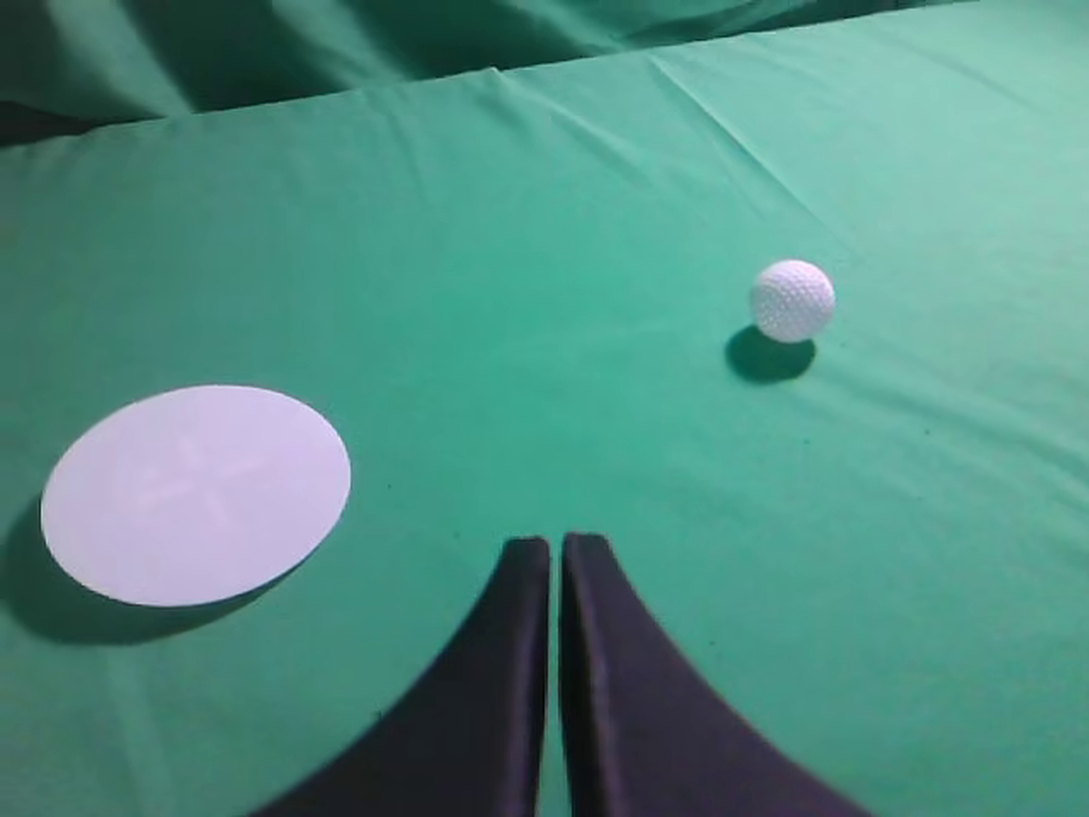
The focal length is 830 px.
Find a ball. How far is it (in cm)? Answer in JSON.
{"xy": [792, 302], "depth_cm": 39.2}
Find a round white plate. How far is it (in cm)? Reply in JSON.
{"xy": [201, 489], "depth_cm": 34.7}
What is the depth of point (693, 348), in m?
0.417
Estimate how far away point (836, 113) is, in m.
0.610
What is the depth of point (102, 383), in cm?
40.8
